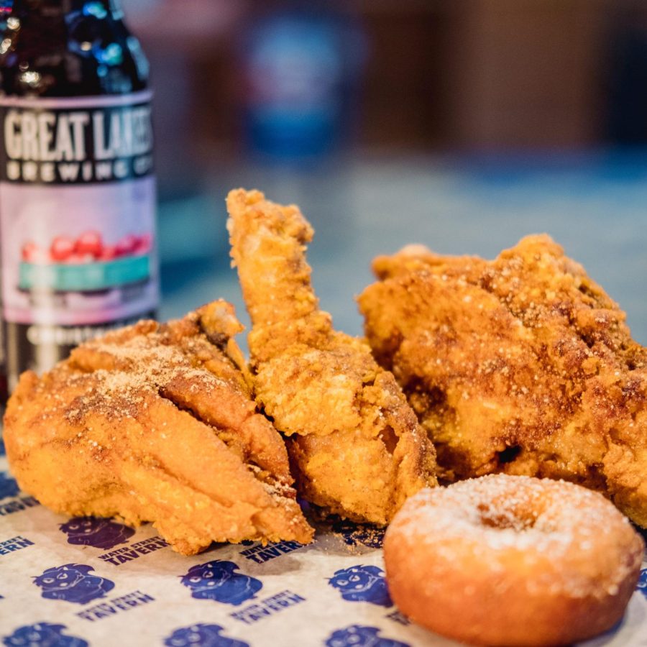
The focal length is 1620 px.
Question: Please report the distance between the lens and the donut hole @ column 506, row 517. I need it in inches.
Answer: 19.8 inches

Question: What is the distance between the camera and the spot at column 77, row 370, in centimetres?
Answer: 58.4 centimetres

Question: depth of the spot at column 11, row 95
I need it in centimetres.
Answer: 65.7 centimetres

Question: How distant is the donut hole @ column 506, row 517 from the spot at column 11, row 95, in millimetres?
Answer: 284 millimetres

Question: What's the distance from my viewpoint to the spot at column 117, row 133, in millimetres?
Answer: 665 millimetres

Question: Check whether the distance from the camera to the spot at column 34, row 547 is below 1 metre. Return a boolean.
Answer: true

